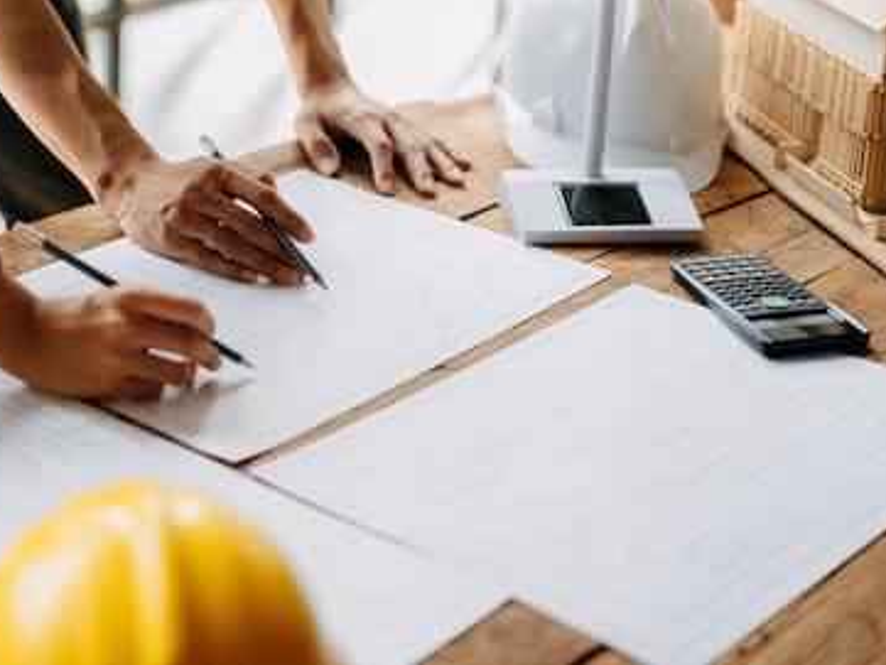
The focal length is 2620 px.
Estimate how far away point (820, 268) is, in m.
1.800
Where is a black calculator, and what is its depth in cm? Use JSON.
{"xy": [769, 305], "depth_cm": 170.3}
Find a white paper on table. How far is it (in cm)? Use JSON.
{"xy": [337, 330], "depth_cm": 168.7}
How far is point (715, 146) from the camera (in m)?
1.966
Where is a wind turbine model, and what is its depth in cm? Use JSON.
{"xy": [609, 190], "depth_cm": 187.7}
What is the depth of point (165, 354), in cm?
164.0
